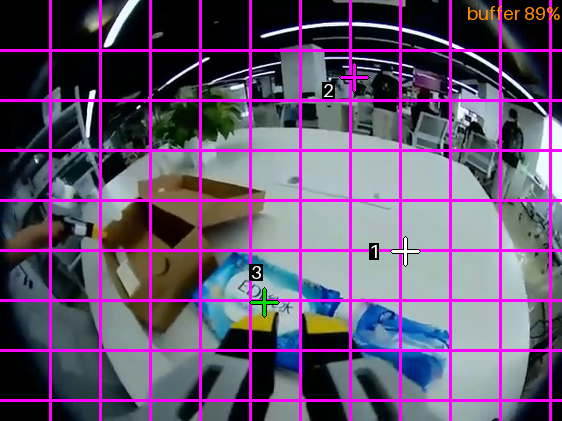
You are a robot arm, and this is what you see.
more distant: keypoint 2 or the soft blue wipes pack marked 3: keypoint 2
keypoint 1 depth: 274 millimeters
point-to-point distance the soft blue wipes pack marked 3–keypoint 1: 247 millimeters
